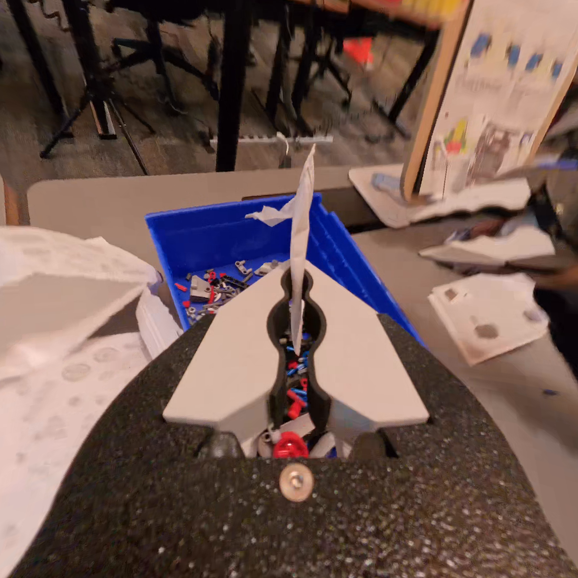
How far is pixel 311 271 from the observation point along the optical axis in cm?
12.2

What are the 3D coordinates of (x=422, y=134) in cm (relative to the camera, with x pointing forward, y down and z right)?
(37.3, -20.9, 18.2)

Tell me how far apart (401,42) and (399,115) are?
5.957 ft

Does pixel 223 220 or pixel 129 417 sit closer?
pixel 129 417

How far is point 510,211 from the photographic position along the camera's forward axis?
23.3 centimetres

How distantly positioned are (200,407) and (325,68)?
2.901 meters

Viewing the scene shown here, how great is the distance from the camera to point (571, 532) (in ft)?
1.069

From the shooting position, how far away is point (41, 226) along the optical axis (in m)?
0.349

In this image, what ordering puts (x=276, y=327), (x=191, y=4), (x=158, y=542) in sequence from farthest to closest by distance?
(x=191, y=4) → (x=276, y=327) → (x=158, y=542)

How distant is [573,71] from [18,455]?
0.857 metres

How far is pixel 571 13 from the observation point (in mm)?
384

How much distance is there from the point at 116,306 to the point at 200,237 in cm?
11.3

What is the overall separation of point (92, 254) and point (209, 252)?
0.118 meters

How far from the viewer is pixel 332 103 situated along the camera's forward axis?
231.2 centimetres

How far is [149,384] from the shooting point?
2.88 inches

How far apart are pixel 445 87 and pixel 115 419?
472 mm

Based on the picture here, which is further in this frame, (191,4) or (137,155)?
(191,4)

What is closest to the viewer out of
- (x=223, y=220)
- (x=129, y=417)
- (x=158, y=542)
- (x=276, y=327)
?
(x=158, y=542)

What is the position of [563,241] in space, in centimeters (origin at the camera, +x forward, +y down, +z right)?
(21.7, -3.8, 22.3)

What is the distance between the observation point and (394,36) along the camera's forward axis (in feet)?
5.328

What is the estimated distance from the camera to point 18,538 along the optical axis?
174mm

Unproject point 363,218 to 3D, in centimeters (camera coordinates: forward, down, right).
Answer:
(52.9, -13.5, 14.5)

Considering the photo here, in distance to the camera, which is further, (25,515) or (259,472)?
(25,515)
